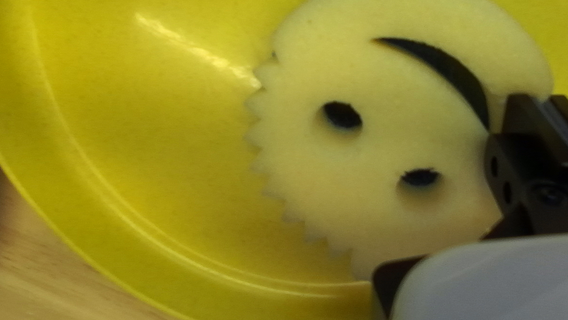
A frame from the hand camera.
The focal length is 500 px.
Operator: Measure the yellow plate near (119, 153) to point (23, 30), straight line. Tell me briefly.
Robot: Approximately 5.9 cm.
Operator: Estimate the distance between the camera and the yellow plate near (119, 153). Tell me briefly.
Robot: 21.9 cm or so.
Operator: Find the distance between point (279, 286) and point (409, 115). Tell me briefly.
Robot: The distance is about 11.2 cm.
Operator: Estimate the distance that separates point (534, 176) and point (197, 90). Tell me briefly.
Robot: Roughly 13.2 cm.
